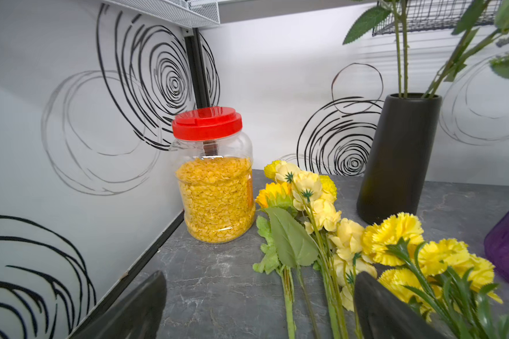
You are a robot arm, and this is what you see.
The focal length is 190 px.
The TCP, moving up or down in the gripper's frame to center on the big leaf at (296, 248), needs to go 13.1 cm down.
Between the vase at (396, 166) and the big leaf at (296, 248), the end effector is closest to the big leaf.
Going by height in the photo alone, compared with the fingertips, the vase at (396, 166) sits higher.
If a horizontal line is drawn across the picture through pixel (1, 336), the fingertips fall above it.
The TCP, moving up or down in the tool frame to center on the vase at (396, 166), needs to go 4.9 cm down.
